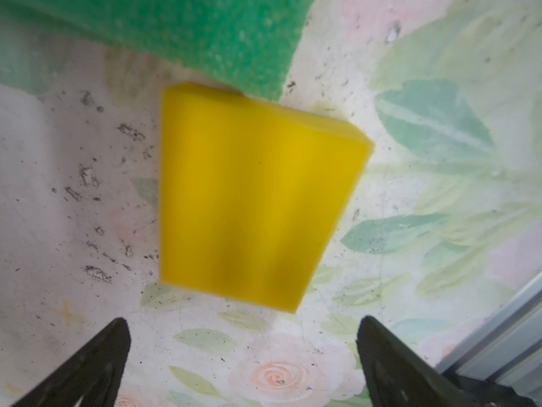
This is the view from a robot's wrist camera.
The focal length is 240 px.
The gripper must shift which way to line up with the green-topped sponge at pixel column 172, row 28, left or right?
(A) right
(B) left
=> B
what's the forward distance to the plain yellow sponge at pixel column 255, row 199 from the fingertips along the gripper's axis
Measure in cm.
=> 1.8 cm
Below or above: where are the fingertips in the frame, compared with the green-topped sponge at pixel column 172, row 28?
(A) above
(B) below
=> B
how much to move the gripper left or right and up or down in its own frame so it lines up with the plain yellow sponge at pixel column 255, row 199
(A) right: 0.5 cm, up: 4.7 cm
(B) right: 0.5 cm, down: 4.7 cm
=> A
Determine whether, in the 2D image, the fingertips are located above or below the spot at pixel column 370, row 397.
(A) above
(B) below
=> A
